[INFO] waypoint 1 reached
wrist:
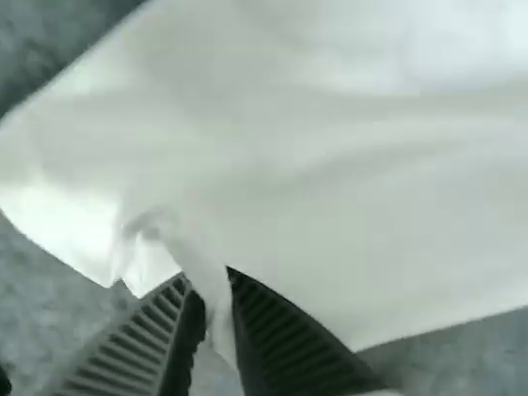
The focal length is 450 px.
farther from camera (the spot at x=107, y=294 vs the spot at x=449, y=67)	the spot at x=107, y=294
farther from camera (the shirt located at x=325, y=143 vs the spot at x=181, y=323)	the shirt located at x=325, y=143
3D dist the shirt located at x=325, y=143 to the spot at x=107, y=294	4.1 inches
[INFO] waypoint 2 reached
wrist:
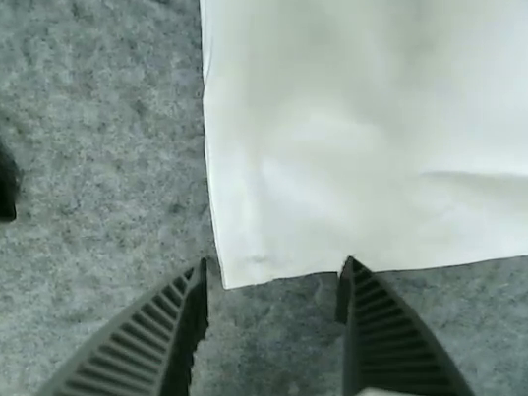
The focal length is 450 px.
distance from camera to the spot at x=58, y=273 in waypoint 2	6.8 inches
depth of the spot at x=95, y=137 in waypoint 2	5.8 inches
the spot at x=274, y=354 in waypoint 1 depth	3.8 inches
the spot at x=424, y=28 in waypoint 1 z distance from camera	5.8 inches
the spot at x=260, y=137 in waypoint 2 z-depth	5.5 inches
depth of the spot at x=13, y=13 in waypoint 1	4.8 inches
